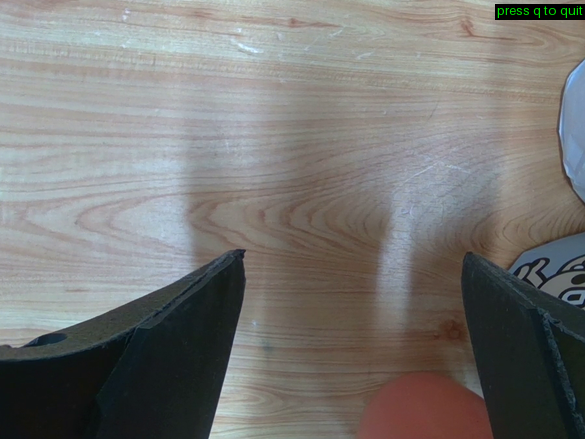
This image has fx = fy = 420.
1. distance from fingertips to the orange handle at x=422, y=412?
About 7.1cm
